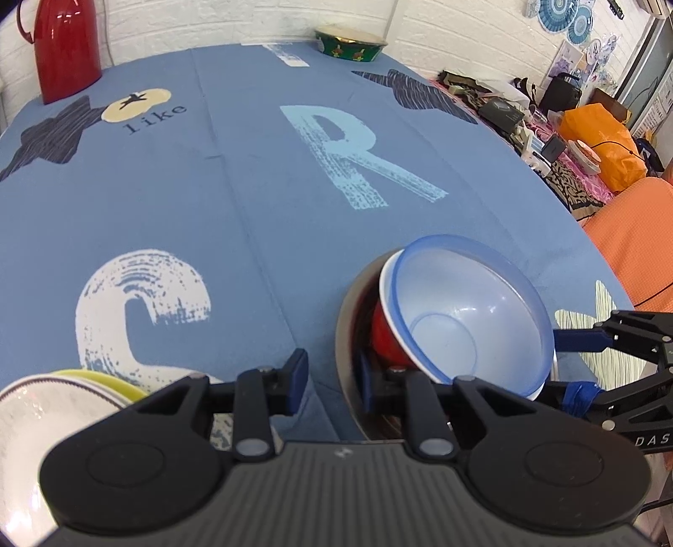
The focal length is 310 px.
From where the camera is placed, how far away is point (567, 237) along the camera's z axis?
341 millimetres

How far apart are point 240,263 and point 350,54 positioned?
1.810 feet

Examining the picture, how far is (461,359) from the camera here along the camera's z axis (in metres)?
0.163

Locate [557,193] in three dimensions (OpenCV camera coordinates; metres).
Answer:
(0.487, -0.200, 0.589)

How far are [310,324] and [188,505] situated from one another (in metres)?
0.158

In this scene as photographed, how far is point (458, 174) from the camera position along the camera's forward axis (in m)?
0.343

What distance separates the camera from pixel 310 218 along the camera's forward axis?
0.810ft

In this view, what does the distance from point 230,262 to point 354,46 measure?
550 mm

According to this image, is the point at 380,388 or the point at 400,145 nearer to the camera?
the point at 380,388

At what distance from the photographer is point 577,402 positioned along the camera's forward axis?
123 mm

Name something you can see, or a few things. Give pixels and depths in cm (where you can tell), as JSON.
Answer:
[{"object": "green patterned bowl", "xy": [351, 44], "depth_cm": 49.5}, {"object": "translucent blue bowl", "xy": [471, 303], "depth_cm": 17.8}, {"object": "red bowl", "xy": [387, 337], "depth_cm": 13.0}, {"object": "red thermos", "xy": [65, 46]}, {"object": "steel bowl", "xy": [347, 303]}, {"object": "white plate", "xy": [34, 412]}]

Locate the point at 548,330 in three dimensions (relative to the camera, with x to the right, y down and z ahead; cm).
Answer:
(11.5, 2.9, 15.1)

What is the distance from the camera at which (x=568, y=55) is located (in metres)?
0.854

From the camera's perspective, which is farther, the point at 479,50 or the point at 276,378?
the point at 479,50

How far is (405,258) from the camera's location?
6.15 inches

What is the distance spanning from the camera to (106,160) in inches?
9.33

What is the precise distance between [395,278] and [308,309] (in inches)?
3.06

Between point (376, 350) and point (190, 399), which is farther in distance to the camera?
point (376, 350)
